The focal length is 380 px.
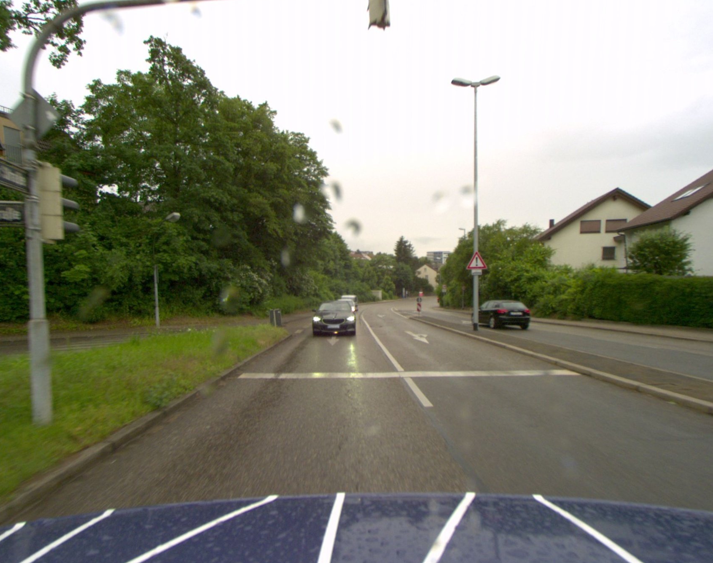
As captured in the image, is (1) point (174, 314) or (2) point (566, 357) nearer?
(2) point (566, 357)

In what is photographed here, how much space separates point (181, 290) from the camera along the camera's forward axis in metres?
23.2

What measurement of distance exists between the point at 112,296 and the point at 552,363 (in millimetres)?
19361

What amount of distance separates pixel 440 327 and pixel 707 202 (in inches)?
857

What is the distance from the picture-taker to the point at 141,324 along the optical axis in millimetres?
19184

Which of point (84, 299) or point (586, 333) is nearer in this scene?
point (84, 299)

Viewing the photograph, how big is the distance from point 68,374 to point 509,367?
880 cm

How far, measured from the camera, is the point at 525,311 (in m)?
17.4

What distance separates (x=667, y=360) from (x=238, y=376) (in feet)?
35.6

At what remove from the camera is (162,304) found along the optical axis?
20.5 metres

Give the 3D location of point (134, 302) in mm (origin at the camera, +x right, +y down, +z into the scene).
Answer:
(-11566, 1109, 19368)

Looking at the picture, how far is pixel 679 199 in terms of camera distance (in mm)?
32071

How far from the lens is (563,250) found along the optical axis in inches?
1732

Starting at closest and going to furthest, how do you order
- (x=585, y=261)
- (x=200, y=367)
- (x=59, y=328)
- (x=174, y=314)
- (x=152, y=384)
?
1. (x=152, y=384)
2. (x=200, y=367)
3. (x=59, y=328)
4. (x=174, y=314)
5. (x=585, y=261)

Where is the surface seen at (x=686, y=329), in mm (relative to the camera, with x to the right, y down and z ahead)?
(14167, 2103, 17099)

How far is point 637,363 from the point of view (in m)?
9.84

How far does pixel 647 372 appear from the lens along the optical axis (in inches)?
342

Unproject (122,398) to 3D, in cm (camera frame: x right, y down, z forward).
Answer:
(-313, 156, 490)

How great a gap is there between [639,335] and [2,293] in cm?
2671

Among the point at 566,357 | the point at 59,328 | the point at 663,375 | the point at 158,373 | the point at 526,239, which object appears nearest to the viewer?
the point at 158,373

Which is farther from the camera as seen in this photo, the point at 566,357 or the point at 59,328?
the point at 59,328

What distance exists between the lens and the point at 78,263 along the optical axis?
16.3 metres

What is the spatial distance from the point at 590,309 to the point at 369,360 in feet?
59.9
